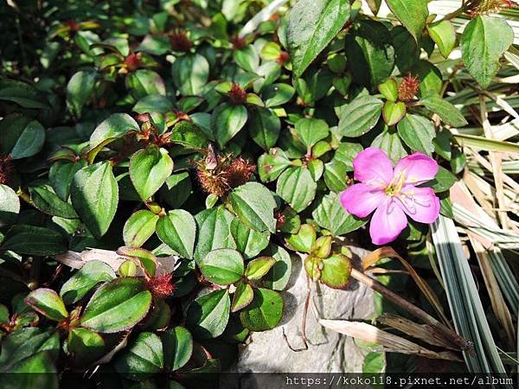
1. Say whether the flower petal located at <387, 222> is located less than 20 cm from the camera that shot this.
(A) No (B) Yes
(A)
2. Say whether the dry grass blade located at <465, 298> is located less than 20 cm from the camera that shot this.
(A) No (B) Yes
(A)
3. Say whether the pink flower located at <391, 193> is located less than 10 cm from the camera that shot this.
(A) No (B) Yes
(A)
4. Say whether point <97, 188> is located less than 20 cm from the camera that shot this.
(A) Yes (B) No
(B)
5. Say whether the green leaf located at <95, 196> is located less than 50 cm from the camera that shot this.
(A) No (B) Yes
(B)
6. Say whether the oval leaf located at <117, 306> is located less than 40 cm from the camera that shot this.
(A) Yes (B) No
(A)
